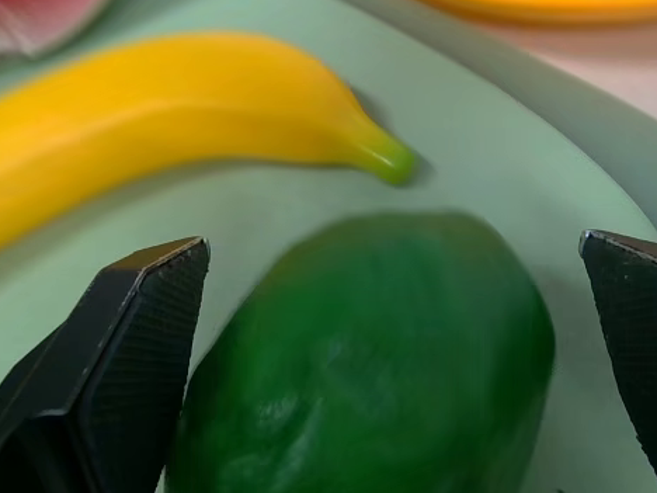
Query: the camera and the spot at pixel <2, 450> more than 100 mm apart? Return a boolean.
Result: False
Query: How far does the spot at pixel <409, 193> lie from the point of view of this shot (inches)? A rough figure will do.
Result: 6
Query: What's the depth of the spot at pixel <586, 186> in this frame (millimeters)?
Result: 143
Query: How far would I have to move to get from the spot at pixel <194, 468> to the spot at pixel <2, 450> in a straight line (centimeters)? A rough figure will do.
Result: 3
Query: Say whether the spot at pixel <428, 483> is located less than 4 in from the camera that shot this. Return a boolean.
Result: True
